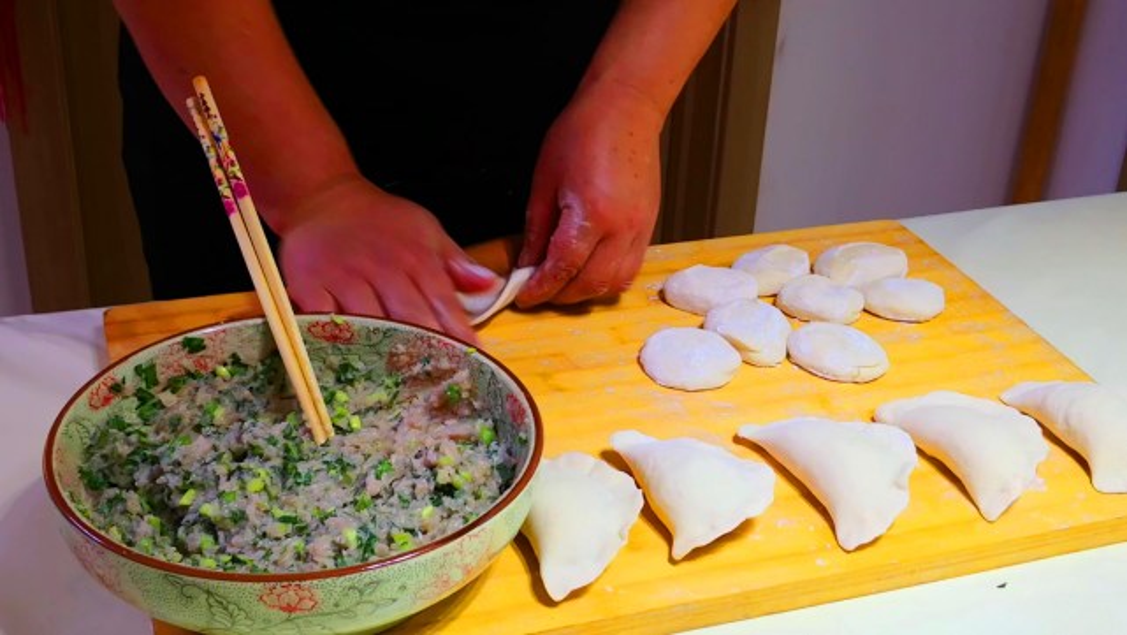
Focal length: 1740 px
deeper of the green bowl rim near (285, 577) and the round dough disc near (690, 359) ... round dough disc
sensor-to-raw dumpling dough near (844, 470) distance (mm) ... 930
pixel (570, 264) or pixel (1110, 503) nearer camera ... pixel (1110, 503)
distance camera to the wooden chopsticks near (259, 257) (mm) ... 889
